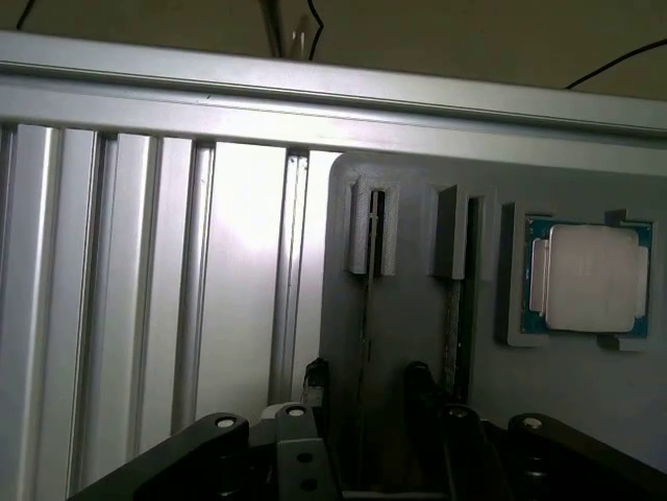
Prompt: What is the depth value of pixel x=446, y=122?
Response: 0.183 m

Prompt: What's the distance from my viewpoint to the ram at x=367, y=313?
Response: 0.155 m

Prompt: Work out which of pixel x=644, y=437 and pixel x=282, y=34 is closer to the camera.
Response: Pixel x=644, y=437

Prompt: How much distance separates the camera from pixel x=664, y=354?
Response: 0.176 m

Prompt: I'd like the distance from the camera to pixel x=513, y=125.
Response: 0.185 m

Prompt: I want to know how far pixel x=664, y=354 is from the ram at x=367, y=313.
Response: 0.134 m

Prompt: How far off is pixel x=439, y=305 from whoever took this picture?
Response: 0.169 m

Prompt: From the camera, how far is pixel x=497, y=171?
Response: 0.174 m

